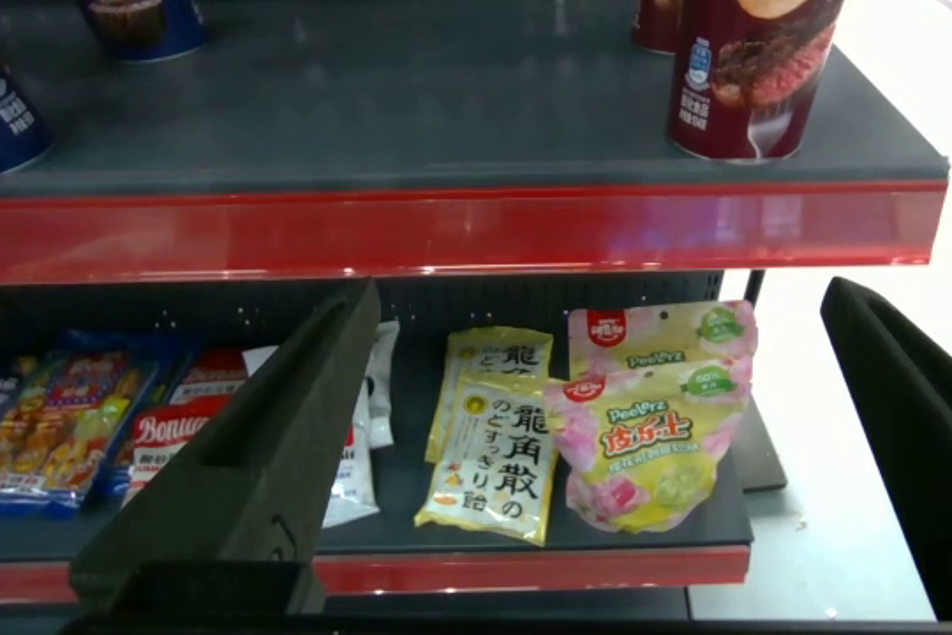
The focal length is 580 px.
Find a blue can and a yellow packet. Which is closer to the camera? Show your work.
Blue can: at (145, 29), depth ≈ 37.5 cm
Yellow packet: at (490, 484), depth ≈ 60.9 cm
Compare the depths: 37.5 < 60.9
Closer: blue can
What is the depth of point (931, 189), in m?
0.273
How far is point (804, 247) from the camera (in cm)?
28.2
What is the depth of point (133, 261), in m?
0.275
